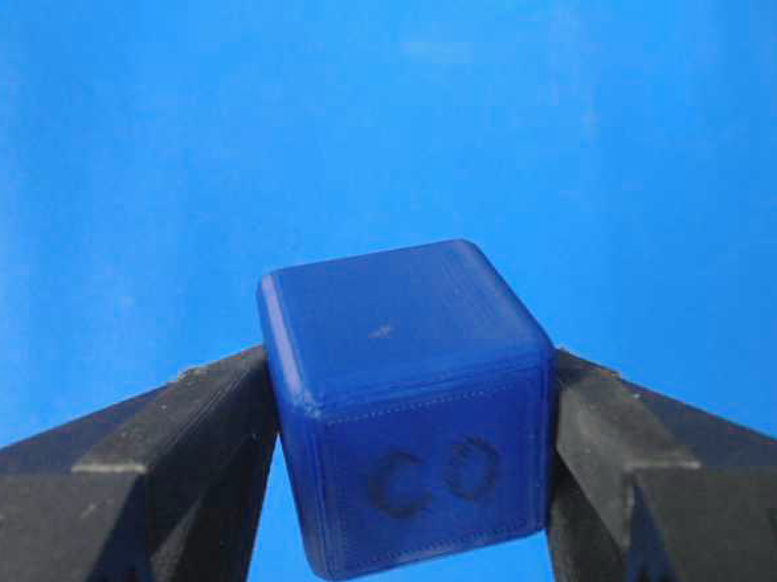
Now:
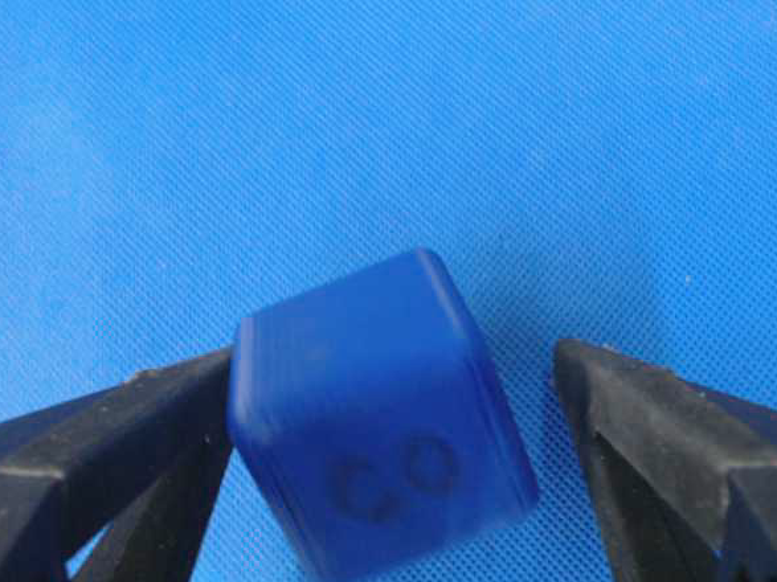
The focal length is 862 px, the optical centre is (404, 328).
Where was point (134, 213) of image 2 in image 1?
[211, 143]
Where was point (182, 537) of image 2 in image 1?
on the gripper
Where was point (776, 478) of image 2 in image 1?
on the gripper
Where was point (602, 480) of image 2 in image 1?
on the gripper
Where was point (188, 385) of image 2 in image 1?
on the gripper
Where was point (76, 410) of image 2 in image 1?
on the gripper
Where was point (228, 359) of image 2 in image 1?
on the gripper
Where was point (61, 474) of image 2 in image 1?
on the gripper
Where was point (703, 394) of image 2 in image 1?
on the gripper
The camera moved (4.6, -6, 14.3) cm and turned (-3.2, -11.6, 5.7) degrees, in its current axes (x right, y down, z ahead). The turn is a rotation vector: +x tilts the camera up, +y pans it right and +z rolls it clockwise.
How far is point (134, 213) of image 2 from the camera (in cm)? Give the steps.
In image 1: (211, 143)
Lens distortion: small
Corrected for the turn = (211, 143) rotated by (3.2, 11.6, -5.7) degrees = (368, 109)
Disparity in x = 368 - 134 = 234 px
Pixels from centre = 368 - 404 = -36 px
Depth = (focal length * move right - pixels from centre * move ahead) / disparity = (862 * 4.6 - (-36) * 14.3) / 234 = (3965.2 - (-514.8)) / 234 = 4480 / 234 = 19.1 cm
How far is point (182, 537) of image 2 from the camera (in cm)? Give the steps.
In image 1: it moves with the camera, so can't triangulate
Depth by eye: about 12.6 cm
